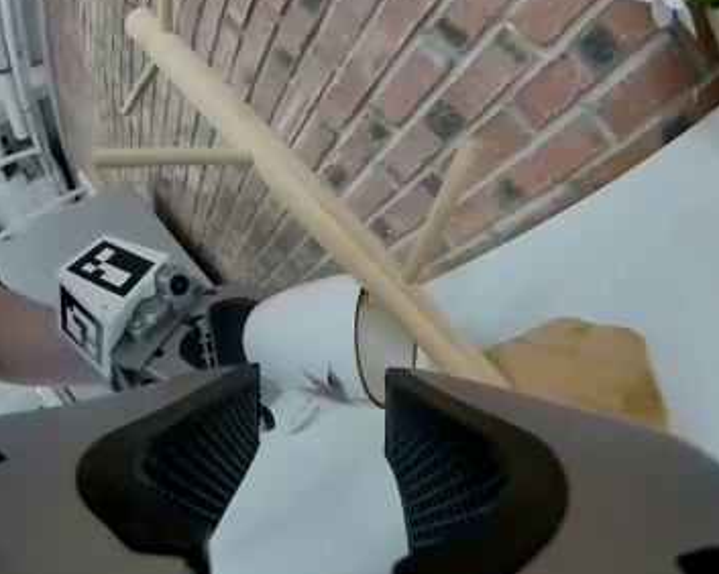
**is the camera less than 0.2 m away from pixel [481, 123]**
Nope

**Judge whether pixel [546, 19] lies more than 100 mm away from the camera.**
Yep

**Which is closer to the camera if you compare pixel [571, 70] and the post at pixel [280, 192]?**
In the depth comparison of pixel [571, 70] and the post at pixel [280, 192], the closer one is the post at pixel [280, 192].

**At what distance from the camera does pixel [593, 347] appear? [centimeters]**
In camera coordinates, pixel [593, 347] has a depth of 16.2 cm.

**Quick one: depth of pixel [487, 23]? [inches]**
The z-distance from the camera to pixel [487, 23] is 9.2 in.

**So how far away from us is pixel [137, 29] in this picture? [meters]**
From the viewpoint of this photo, pixel [137, 29] is 0.106 m away.

